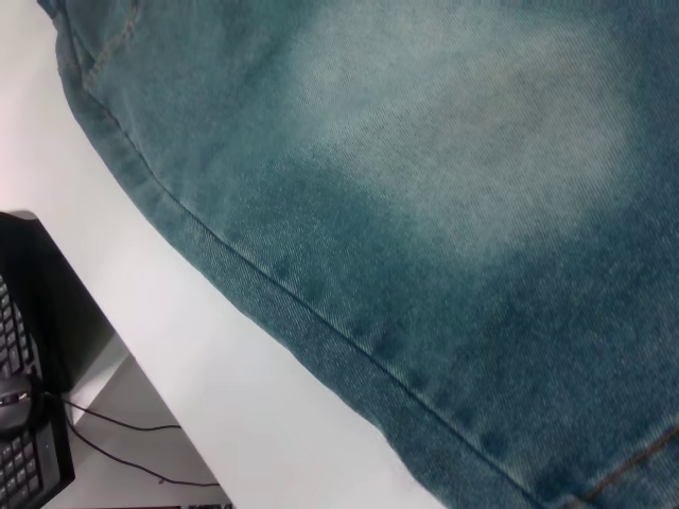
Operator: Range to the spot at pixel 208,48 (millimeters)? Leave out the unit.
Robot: 371
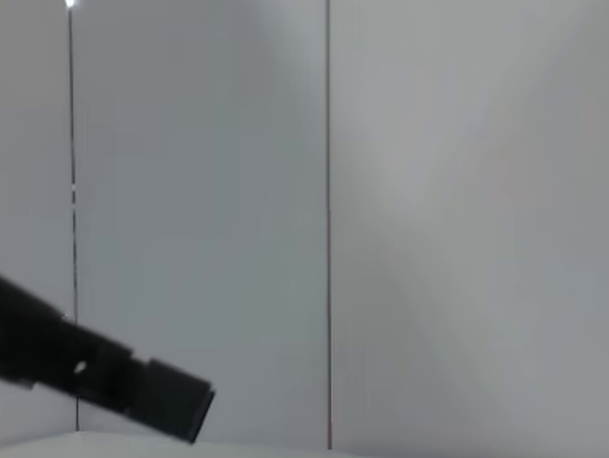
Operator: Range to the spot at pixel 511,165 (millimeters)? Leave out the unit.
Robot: 1113
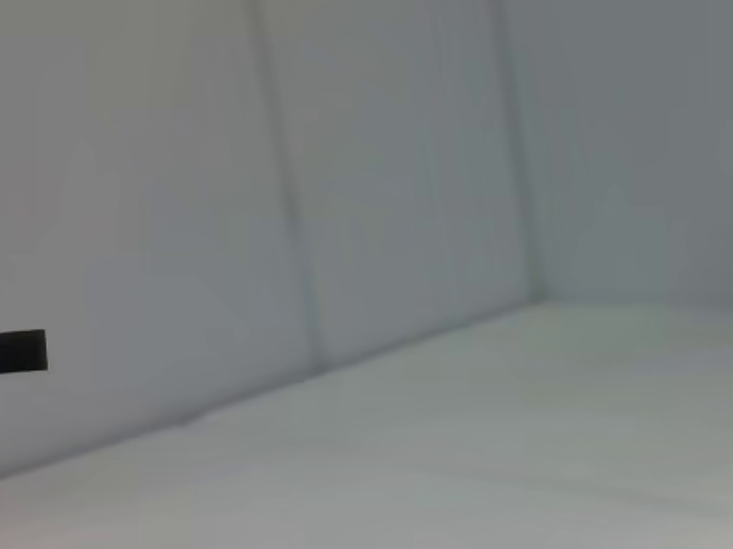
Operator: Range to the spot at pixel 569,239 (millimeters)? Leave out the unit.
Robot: 1342
